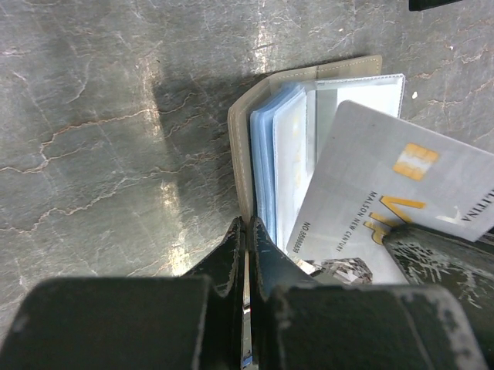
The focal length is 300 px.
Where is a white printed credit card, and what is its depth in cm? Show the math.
Location: (387, 173)
Opposite edges: (312, 178), (476, 238)
Size in pixels = √((476 − 312)² + (238 − 178)²) = 175 px
Real size ≈ 6.2 cm
Depth = focal length × real size ÷ size in pixels = 300 × 6.2 ÷ 175 = 10.6 cm
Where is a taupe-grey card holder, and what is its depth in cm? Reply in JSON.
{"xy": [366, 65], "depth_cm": 20.4}
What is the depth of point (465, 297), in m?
0.097
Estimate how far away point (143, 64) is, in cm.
13.3
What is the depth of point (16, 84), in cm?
11.2
